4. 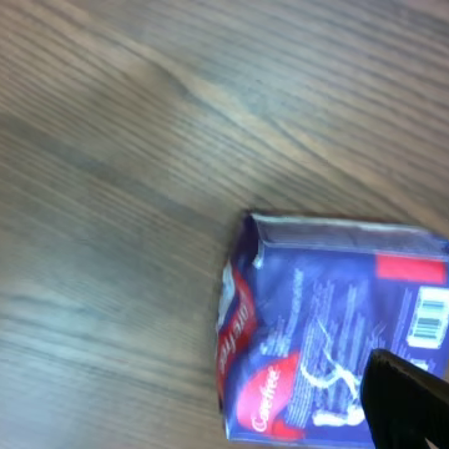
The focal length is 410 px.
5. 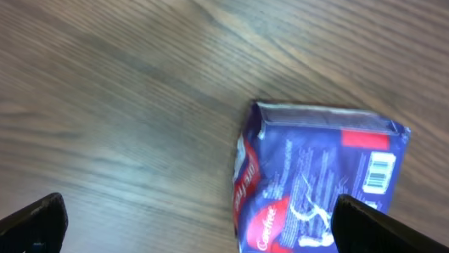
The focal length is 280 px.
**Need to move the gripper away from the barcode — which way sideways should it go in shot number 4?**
Left

